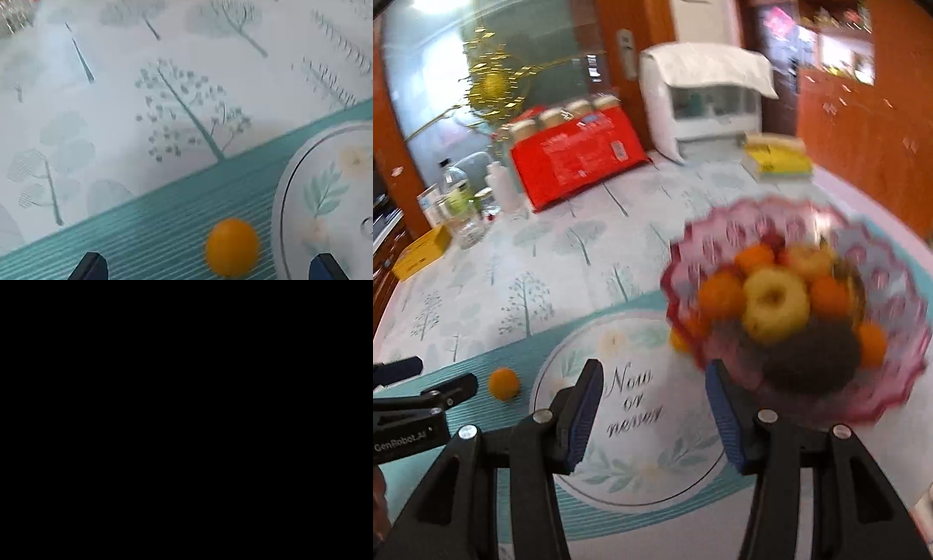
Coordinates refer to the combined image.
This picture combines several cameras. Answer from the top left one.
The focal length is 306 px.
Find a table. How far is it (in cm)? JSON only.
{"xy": [117, 99], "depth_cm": 25.5}
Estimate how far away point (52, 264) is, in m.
0.187
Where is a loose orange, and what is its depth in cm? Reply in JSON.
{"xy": [232, 246], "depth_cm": 16.6}
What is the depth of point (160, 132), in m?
0.237
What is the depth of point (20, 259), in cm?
18.7
